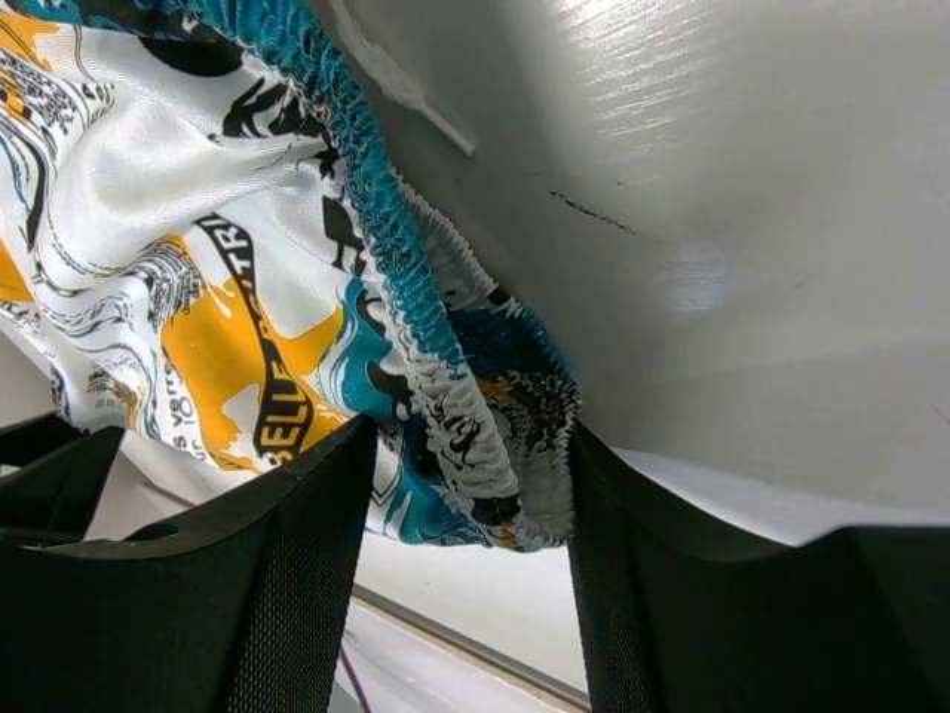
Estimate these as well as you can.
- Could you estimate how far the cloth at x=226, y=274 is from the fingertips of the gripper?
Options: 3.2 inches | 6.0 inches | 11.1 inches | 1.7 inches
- 3.2 inches
